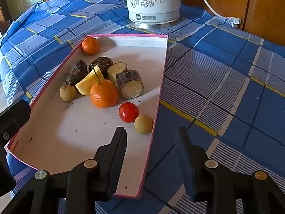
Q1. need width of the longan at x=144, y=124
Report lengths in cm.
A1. Roughly 2.3 cm.

